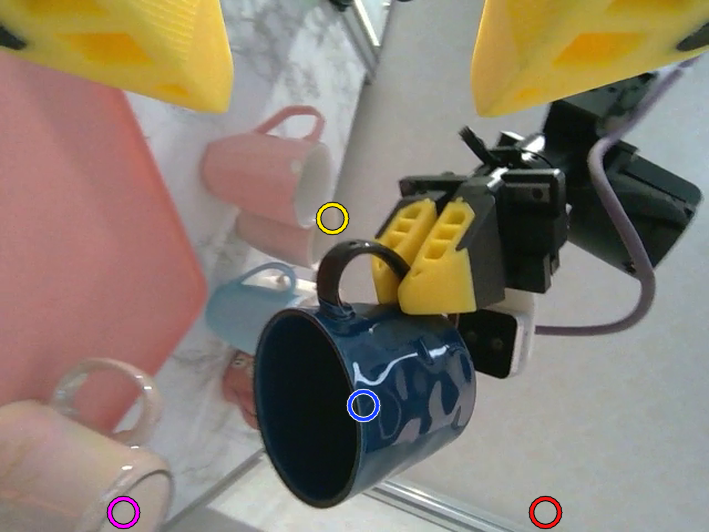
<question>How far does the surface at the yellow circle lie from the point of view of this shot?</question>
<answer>around 53.2 cm</answer>
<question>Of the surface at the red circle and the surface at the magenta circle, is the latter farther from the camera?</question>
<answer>no</answer>
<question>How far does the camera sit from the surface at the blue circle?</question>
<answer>around 17.0 cm</answer>
